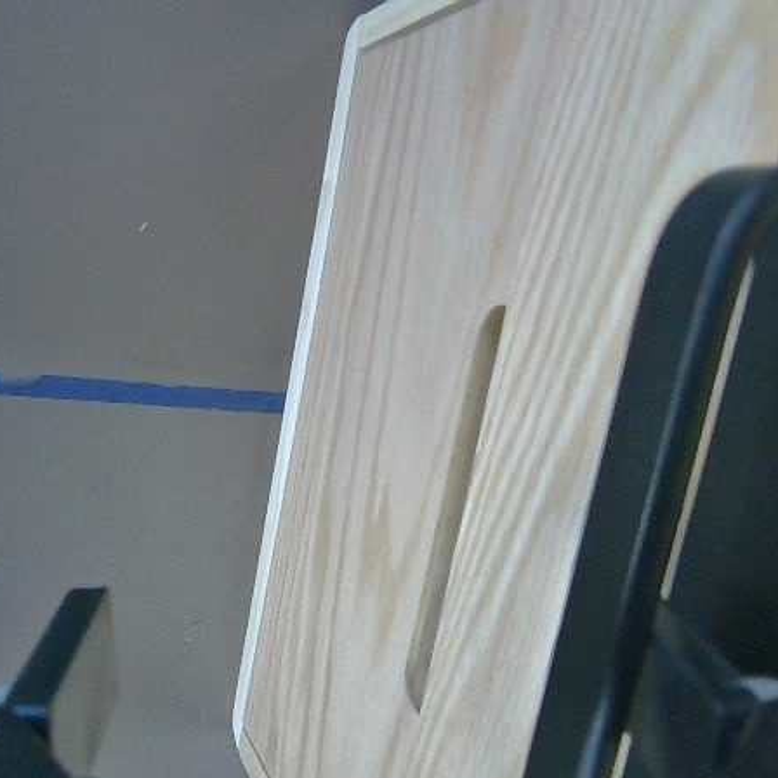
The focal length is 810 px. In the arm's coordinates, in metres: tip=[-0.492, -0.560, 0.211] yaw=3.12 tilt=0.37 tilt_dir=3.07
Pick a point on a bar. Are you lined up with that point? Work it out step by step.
Bar: pixel (672, 468)
Spot straight below the gripper: (155, 406)
Error right in the picture: about 0.028 m
Error up in the picture: about 0.040 m (measured parallel to the ground, though from here the point appears below the landing spot)
Picture right, in the arm's axes = (cos(yaw), sin(yaw)) = (cos(3.12), sin(3.12)) = (-1.000, 0.022)
Picture up, in the arm's axes = (-sin(yaw), cos(yaw)) = (-0.022, -1.000)
Move = error right * picture right + error up * picture up = 0.028 * (-1.000, 0.022) + 0.040 * (-0.022, -1.000) = (-0.029, -0.039) m
Target = tip + move = (-0.492, -0.560) + (-0.029, -0.039) = (-0.521, -0.599) m
Length of the move = sqrt((-0.029)^2 + (-0.039)^2) = 0.049 m
Lined up (within 0.02 m)? 0.049 >= 0.02, so no
